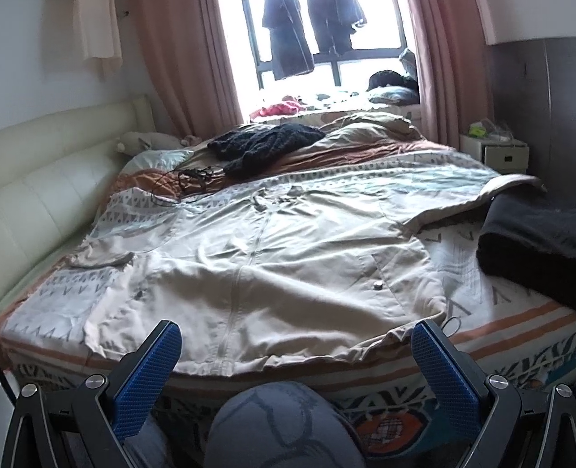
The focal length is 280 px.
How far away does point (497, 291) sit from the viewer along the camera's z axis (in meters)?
0.34

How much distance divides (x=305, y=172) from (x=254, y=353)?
0.82 meters

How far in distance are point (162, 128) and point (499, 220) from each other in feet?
6.89

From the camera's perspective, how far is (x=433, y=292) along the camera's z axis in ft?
1.13

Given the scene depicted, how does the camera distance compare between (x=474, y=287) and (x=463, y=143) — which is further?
(x=463, y=143)

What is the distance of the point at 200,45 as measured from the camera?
149.0 cm

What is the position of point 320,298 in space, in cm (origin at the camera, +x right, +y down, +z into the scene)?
(4.7, 9.2, 38.5)

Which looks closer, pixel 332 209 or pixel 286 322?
pixel 286 322

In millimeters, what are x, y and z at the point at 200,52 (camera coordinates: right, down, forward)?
(-603, -1240, 1518)

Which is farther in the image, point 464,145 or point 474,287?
point 464,145

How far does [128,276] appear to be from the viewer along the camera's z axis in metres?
0.58

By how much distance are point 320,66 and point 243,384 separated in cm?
280.0

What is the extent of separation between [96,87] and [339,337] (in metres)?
2.06

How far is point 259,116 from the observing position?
2.00 metres

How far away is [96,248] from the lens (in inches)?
32.96

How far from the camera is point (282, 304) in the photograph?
0.40 m

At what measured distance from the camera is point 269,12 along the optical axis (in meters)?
1.66

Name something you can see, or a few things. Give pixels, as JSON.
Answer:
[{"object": "folded black garment", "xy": [547, 244]}, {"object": "large beige zip-front cotton jacket", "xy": [264, 267]}, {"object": "patterned white-and-orange cover", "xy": [529, 316]}]
